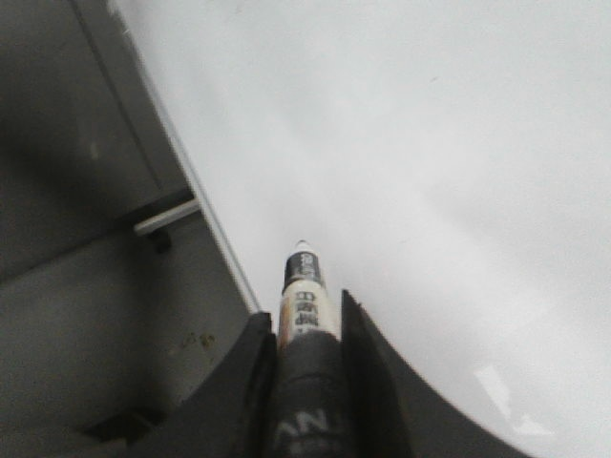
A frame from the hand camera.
Pixel (543,416) is at a depth of twenty-six centimetres.
Pixel (465,112) is at a depth of twenty-nine centimetres.
Pixel (537,131) is at a depth of twenty-five centimetres.
Pixel (86,293) is at a depth of one hundred eighteen centimetres.
Pixel (305,424) is at a depth of seven centimetres.
Pixel (149,182) is at a depth of one hundred twelve centimetres.
